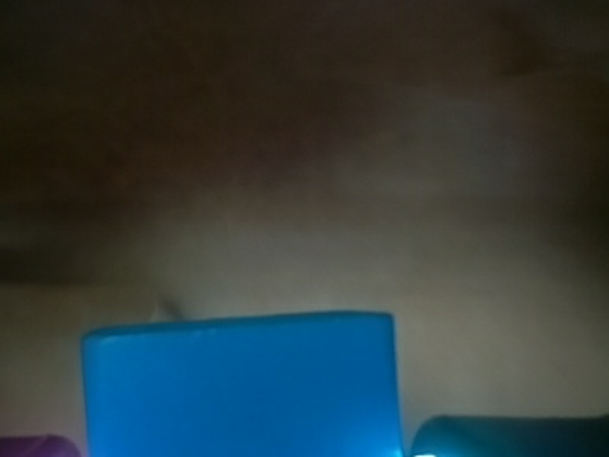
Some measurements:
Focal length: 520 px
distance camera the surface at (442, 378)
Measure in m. 0.121 m from the camera.
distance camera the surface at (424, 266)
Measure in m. 0.126 m from the camera.
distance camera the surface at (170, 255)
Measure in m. 0.119 m from the camera.
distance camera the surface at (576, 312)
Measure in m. 0.127 m from the camera.
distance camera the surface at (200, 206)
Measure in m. 0.119 m from the camera.
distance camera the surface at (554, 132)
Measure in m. 0.128 m from the camera.
